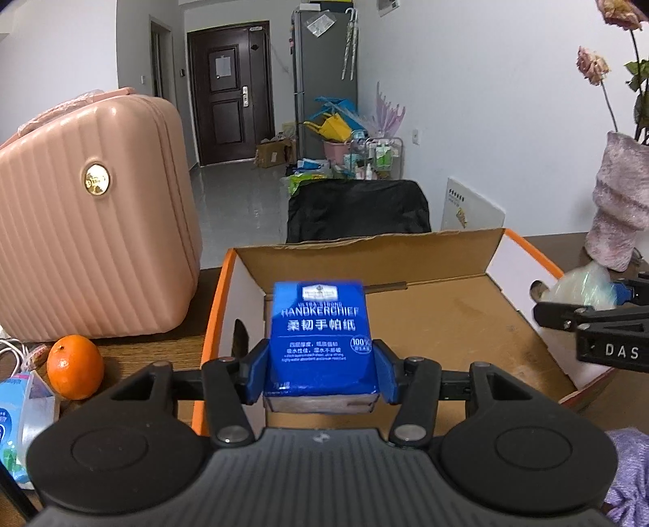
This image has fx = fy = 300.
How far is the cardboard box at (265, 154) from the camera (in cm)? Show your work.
Real span ≈ 39.1 cm
Opposite edges: (255, 155), (285, 153)
Span in pixels = √((285 − 255)² + (155 − 153)²) = 30 px
Depth = focal length × real span ÷ span in pixels = 300 × 39.1 ÷ 30 = 391.0 cm
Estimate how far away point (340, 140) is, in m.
2.243
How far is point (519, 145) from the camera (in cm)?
81.0
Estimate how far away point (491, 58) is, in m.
0.797
